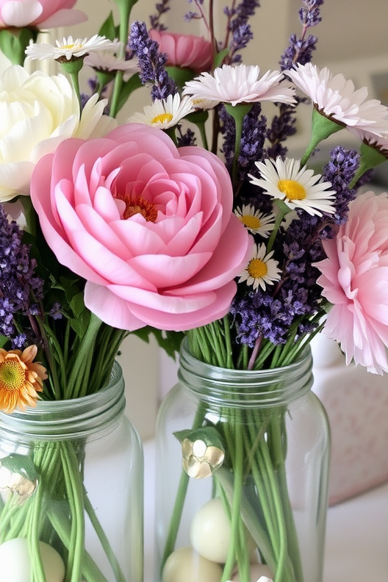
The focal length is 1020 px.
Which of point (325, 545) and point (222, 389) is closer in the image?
point (222, 389)

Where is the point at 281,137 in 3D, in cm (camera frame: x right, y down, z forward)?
(5, -10, 64)

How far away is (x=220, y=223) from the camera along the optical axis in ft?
1.70

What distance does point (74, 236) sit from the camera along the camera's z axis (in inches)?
19.4

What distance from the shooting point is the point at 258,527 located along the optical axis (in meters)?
0.67

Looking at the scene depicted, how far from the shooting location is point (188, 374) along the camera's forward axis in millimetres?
664

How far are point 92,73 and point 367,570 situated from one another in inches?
18.0

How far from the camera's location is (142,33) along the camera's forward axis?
565 mm

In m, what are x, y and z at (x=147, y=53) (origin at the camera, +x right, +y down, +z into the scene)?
(-0.03, -0.13, 0.56)

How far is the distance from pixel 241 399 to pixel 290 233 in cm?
12

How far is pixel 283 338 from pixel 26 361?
0.15 metres

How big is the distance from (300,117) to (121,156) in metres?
0.61

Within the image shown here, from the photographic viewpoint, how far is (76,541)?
0.62 meters

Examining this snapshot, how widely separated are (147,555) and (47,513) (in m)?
0.22

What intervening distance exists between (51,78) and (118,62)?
0.22ft

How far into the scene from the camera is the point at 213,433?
25.7 inches

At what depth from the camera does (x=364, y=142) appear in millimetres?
590

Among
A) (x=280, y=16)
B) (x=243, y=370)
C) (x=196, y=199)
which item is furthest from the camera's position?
(x=280, y=16)

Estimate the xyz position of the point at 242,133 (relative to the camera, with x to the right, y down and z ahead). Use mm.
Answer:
(29, -92, 597)

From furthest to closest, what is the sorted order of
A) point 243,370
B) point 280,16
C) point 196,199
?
1. point 280,16
2. point 243,370
3. point 196,199

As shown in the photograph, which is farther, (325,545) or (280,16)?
(280,16)

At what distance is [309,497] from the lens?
700mm

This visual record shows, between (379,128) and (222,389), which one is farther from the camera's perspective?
(222,389)
